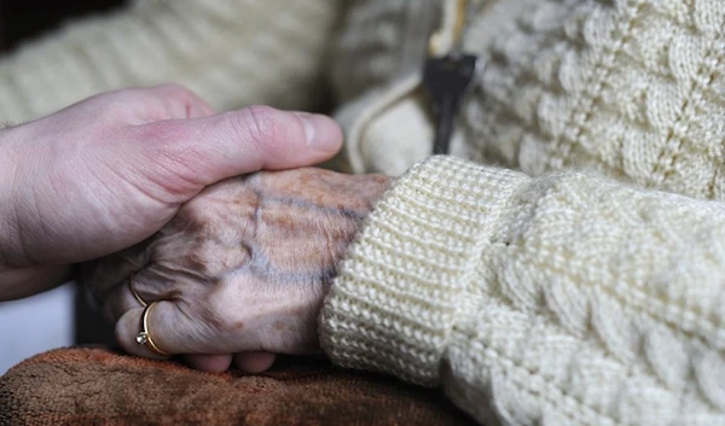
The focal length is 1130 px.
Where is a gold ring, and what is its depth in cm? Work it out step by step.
Location: (146, 334)
Endpoints: (144, 308), (156, 352)
Apparent size = sqrt((156 - 144)^2 + (352 - 308)^2) = 46 px
Physical size ≈ 1.9 cm
Depth = focal length * physical size / apparent size = 1130 * 1.9 / 46 = 46.7 cm
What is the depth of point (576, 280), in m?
0.399
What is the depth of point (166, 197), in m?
0.473
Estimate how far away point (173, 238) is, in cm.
48.5
